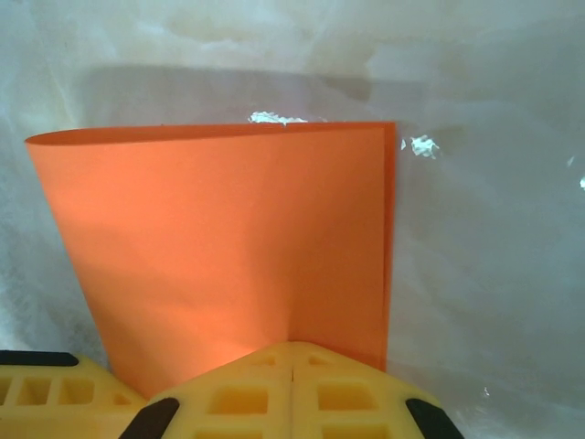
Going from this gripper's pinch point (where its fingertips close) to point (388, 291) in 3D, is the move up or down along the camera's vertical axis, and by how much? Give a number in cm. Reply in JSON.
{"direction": "up", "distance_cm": 2.1}

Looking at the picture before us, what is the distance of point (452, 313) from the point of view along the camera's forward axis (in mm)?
73

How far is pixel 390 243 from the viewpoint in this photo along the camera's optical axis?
0.075 m

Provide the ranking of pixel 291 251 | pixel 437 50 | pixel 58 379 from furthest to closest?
pixel 58 379
pixel 291 251
pixel 437 50

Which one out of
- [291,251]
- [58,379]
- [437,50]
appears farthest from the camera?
[58,379]

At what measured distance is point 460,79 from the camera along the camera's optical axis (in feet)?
0.202

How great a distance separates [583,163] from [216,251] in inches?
3.01

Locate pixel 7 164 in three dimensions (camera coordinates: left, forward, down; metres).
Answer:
(0.102, 0.127, -0.021)

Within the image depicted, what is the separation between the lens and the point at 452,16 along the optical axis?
59 mm

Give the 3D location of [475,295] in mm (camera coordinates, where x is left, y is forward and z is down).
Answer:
(-36, 70, 14)

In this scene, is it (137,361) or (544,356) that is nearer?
(544,356)

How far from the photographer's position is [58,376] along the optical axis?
0.389ft

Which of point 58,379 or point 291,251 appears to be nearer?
point 291,251

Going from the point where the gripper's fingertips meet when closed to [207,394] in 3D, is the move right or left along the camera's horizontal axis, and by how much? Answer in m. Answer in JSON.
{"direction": "left", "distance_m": 0.016}

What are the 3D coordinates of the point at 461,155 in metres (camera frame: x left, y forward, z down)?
(-0.030, 0.065, -0.012)

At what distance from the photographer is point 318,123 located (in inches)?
2.92

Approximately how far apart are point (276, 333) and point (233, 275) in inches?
0.72

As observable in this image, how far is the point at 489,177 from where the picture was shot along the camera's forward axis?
6.4 centimetres

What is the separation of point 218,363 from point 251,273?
3.5 centimetres

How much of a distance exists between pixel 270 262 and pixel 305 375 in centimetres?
2.7

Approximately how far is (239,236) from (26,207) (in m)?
0.094

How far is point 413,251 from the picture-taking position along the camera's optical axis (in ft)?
0.240

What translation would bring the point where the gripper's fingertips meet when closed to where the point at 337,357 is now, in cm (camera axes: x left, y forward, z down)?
(-0.9, -1.3, -0.5)

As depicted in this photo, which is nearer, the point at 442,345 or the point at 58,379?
the point at 442,345

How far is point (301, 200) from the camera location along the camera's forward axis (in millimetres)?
77

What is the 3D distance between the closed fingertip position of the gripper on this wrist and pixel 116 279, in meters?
0.061

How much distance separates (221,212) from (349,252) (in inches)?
1.26
